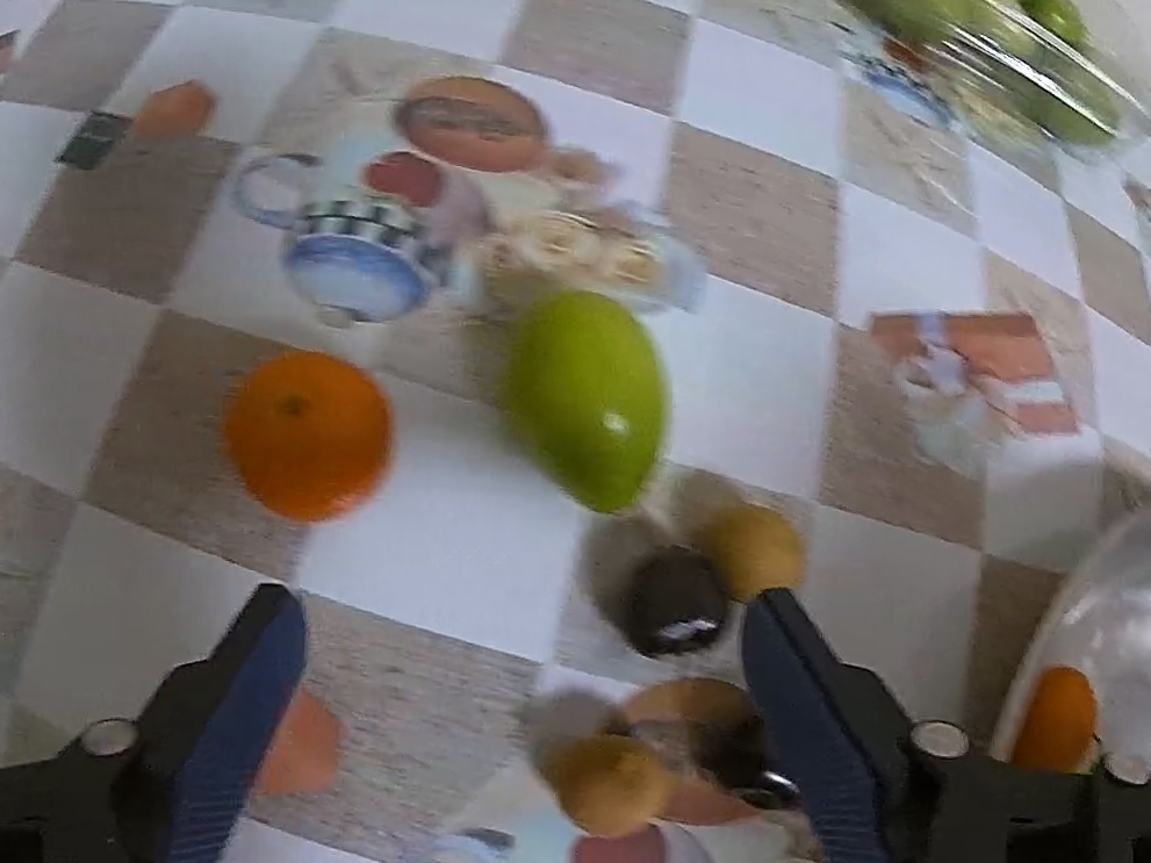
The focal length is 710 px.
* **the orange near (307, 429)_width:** 3.8 centimeters
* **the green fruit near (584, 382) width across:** 3.8 centimeters
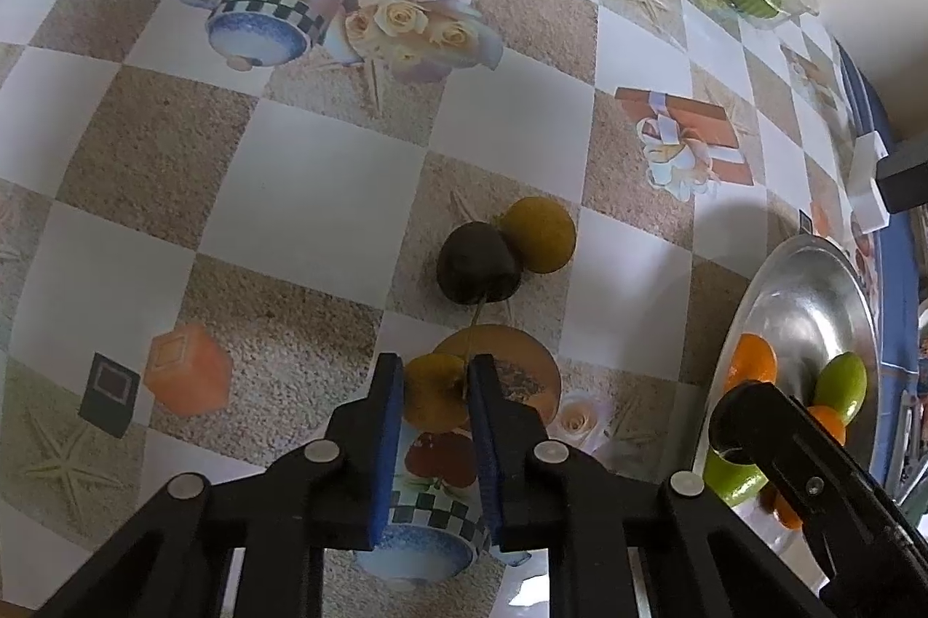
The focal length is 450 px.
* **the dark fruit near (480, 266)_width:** 2.4 centimeters
